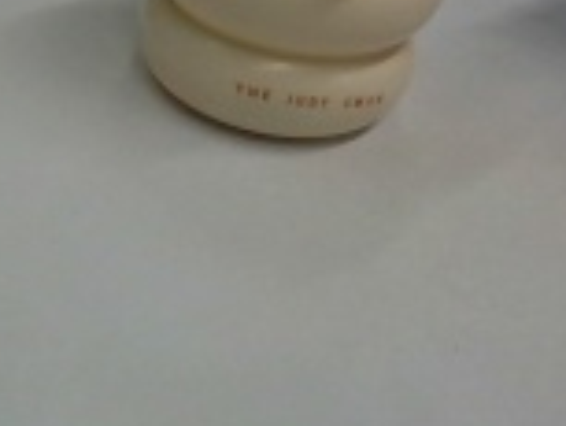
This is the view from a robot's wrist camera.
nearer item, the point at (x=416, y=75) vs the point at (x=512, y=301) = the point at (x=512, y=301)
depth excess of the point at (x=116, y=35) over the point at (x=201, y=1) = 65 millimetres
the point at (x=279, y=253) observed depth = 245 millimetres
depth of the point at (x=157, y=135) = 278 millimetres
